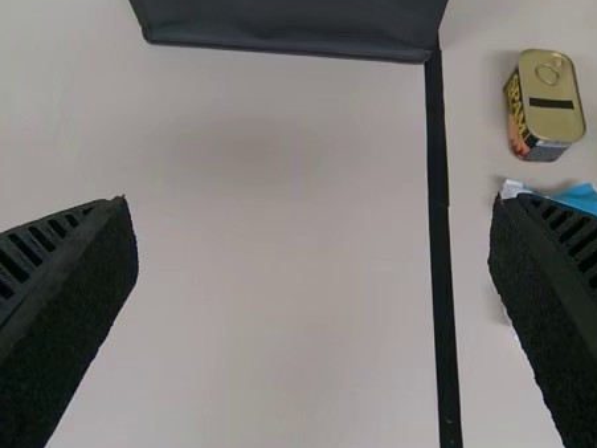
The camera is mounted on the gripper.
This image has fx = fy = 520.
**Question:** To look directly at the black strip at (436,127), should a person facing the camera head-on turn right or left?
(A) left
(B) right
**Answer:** A

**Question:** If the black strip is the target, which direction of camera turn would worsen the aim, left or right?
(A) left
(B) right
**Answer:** A

